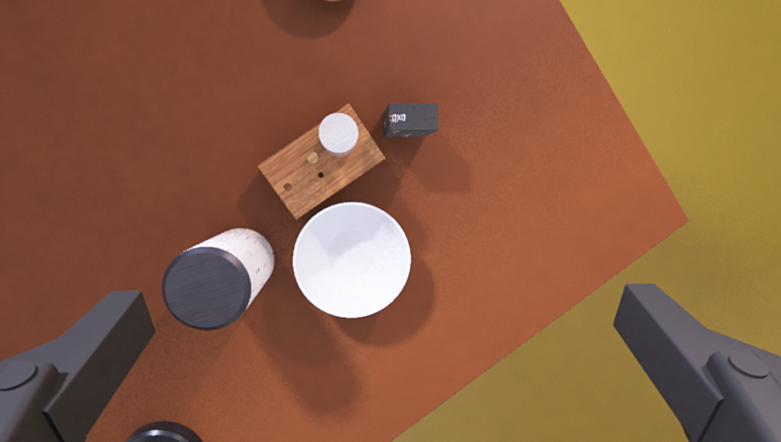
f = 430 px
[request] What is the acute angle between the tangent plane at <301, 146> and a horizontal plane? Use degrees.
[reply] 0
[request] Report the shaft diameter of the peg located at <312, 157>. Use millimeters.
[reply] 10
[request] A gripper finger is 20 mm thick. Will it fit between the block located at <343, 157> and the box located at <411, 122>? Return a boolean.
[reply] False
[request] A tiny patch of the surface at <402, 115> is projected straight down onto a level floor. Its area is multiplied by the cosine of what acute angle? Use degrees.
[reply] 0
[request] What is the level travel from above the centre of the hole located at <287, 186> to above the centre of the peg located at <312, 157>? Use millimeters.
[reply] 38
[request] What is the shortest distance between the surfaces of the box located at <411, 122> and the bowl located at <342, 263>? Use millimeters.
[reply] 70
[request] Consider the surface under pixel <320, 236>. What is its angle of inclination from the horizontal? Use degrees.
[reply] 46
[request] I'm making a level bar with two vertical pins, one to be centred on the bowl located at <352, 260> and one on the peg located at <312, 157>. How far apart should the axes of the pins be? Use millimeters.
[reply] 104
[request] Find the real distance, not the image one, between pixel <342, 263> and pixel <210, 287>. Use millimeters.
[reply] 155
